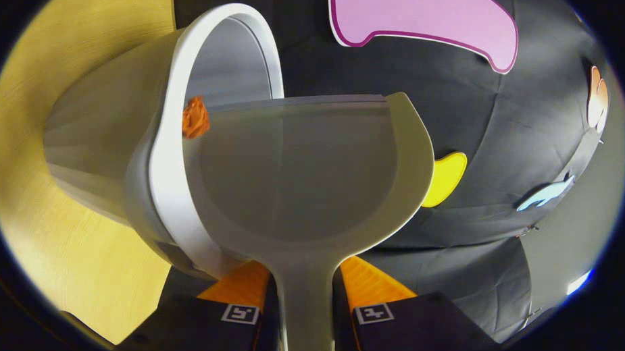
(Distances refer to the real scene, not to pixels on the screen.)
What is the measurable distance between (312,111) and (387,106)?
0.065m

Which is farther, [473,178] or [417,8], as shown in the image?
[473,178]

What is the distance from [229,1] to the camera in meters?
0.239

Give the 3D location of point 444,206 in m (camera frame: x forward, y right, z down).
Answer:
(0.524, 0.370, 0.107)

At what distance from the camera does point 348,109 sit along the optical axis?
169 millimetres

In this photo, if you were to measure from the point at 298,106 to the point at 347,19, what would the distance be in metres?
0.253

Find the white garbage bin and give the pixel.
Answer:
(102, 136)

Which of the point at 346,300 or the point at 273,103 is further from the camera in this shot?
the point at 273,103

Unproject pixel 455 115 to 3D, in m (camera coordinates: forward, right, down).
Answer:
(0.352, 0.290, -0.128)

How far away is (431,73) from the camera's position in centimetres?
30.6

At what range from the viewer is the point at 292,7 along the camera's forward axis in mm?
259

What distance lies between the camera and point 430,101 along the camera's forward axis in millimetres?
343

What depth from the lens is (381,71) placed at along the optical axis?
323 millimetres

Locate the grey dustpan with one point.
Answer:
(305,170)

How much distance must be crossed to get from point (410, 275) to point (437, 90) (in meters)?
0.614

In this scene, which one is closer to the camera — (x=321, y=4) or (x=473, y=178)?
(x=321, y=4)

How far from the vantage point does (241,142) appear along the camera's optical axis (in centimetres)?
17.0

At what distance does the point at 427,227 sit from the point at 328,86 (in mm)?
542

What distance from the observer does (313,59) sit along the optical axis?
328 mm
